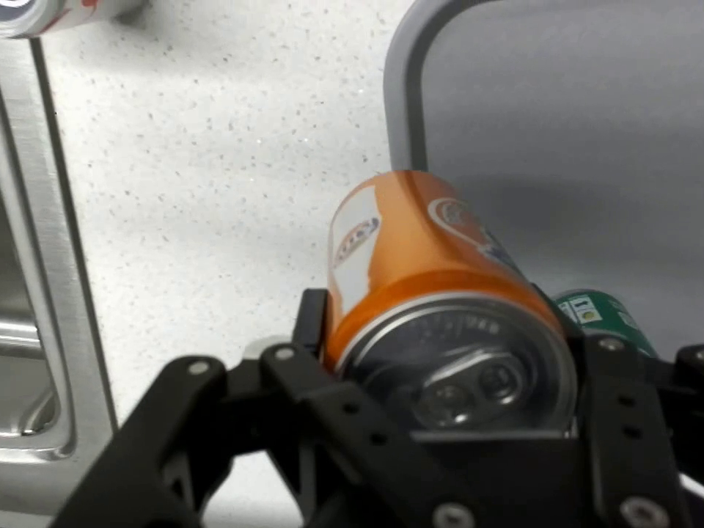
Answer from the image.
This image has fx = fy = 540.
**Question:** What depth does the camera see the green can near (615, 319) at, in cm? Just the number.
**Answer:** 31.8

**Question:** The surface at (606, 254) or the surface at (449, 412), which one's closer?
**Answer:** surface at (449, 412)

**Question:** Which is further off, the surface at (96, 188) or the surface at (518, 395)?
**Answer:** surface at (96, 188)

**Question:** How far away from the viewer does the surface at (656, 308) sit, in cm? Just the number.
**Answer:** 35.5

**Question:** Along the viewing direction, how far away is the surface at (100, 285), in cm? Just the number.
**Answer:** 36.8

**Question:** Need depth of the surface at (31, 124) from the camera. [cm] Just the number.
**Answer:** 30.9

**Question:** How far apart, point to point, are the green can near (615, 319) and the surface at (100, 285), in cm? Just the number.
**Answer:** 33.3

